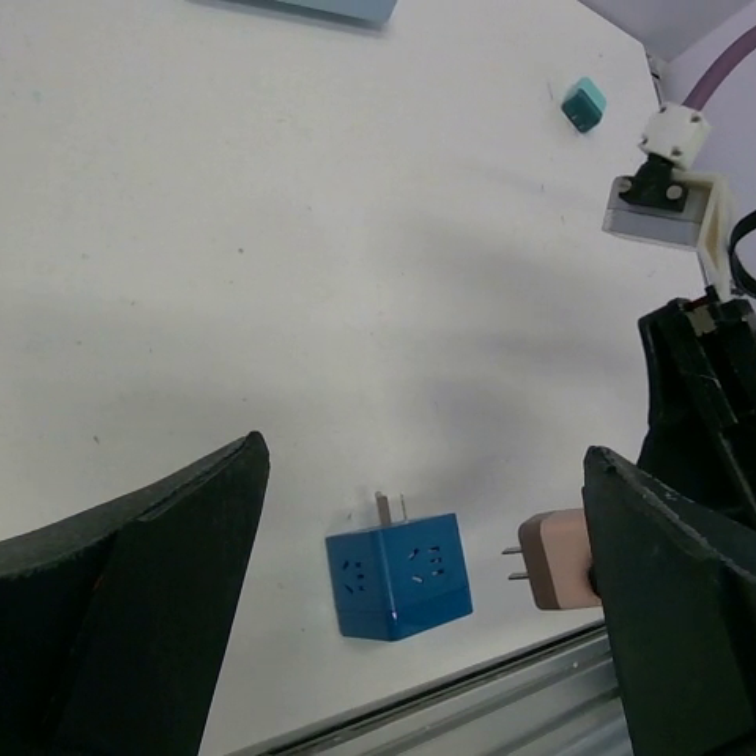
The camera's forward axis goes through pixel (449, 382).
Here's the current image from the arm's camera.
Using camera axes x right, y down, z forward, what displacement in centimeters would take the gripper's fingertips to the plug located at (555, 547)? [5.2, 5.5, 12.1]
